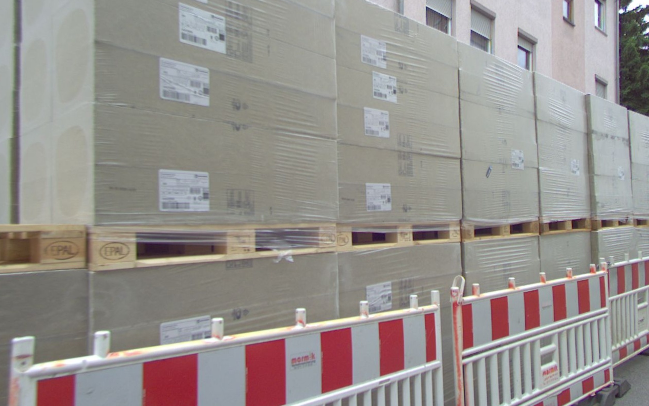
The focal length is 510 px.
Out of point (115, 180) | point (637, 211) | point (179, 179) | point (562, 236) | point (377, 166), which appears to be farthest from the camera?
point (637, 211)

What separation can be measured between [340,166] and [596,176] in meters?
3.54

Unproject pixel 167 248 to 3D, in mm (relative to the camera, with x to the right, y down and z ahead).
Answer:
(-734, 202, 2390)

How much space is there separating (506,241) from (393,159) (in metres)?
1.41

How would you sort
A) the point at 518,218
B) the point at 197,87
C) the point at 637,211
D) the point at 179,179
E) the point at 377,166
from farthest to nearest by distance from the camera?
1. the point at 637,211
2. the point at 518,218
3. the point at 377,166
4. the point at 197,87
5. the point at 179,179

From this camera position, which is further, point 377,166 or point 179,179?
point 377,166

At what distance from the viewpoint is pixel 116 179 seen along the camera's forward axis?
1.79m

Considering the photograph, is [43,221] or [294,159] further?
[294,159]

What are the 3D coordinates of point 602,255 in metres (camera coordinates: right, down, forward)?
(2.49, 0.45, 4.48)

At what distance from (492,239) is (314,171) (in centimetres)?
179

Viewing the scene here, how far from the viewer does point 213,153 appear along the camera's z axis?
81.0 inches

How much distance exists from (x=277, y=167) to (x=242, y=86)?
373 millimetres

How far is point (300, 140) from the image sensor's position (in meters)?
2.42

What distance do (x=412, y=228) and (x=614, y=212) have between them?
11.4ft

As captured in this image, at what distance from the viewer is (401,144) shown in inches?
118

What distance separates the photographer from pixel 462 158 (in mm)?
3453

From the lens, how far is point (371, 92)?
112 inches

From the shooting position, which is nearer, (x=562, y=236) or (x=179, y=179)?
(x=179, y=179)

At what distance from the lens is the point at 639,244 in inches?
232

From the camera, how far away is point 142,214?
182 cm

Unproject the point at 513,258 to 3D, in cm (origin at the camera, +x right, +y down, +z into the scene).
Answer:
(144, 41, 385)

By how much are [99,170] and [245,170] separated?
0.60 m

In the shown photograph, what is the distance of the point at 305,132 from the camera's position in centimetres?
245
